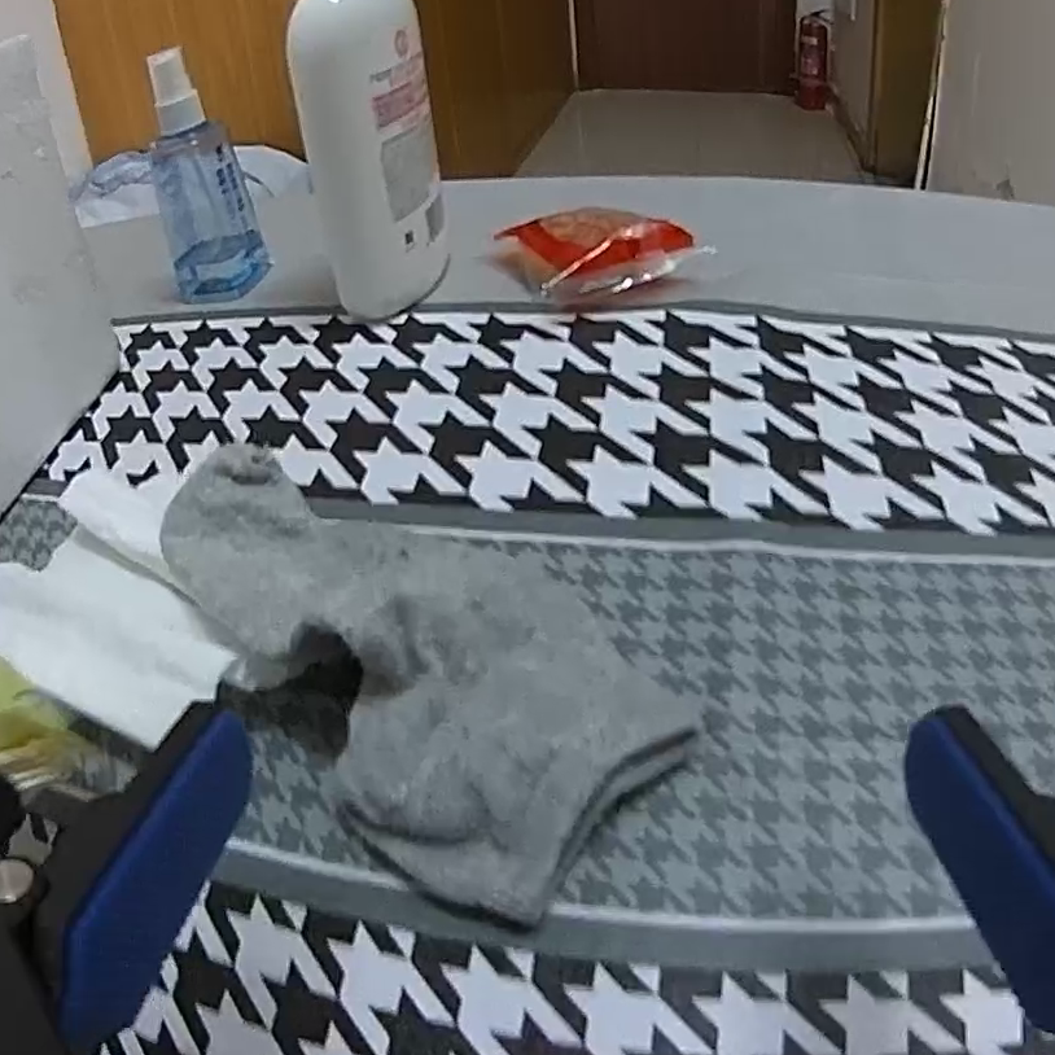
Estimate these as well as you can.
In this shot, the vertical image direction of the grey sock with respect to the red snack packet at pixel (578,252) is down.
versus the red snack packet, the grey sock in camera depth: closer
